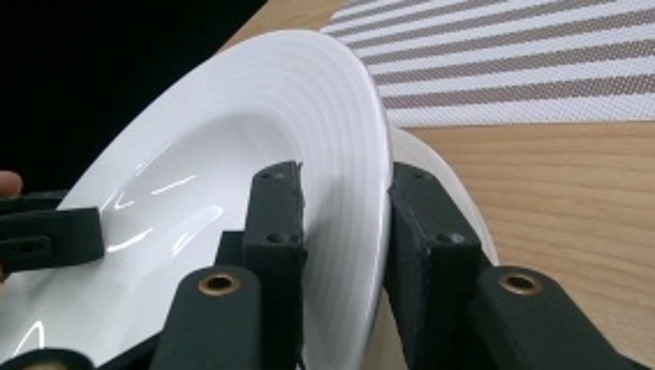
<question>am i right that pixel (626, 3) is further from camera than pixel (429, 345)
Yes or no?</question>
<answer>yes</answer>
<question>am i right that pixel (464, 169) is further from camera than pixel (283, 311)
Yes or no?</question>
<answer>yes</answer>
<question>am i right that pixel (450, 149) is further from camera than pixel (49, 137)
Yes or no?</question>
<answer>no</answer>
